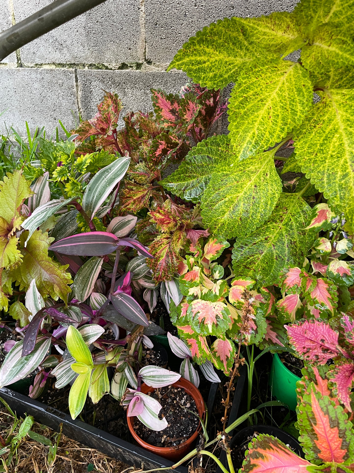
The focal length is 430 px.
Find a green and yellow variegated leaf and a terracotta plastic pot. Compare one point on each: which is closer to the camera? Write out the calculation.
Green and yellow variegated leaf: pixel (234, 48), depth ≈ 58.0 cm
Terracotta plastic pot: pixel (188, 443), depth ≈ 68.7 cm
Depths: 58.0 < 68.7
Answer: green and yellow variegated leaf
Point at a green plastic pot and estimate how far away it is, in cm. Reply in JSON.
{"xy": [283, 383], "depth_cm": 73.3}
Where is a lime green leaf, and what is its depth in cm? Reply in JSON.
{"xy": [267, 105], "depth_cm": 52.8}
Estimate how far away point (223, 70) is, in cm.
58.6
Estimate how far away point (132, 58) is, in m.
1.014
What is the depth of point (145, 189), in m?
0.718
